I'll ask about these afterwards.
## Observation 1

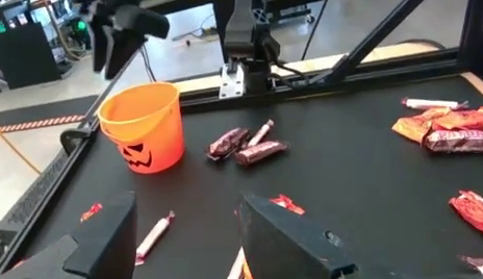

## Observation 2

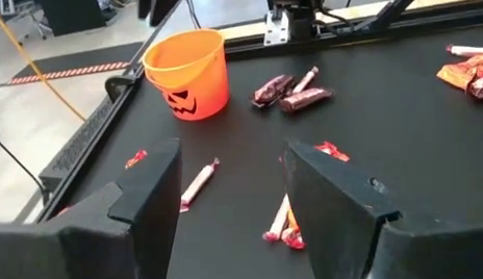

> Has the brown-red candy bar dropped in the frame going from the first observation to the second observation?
no
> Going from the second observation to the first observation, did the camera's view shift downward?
no
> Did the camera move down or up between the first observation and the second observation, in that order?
down
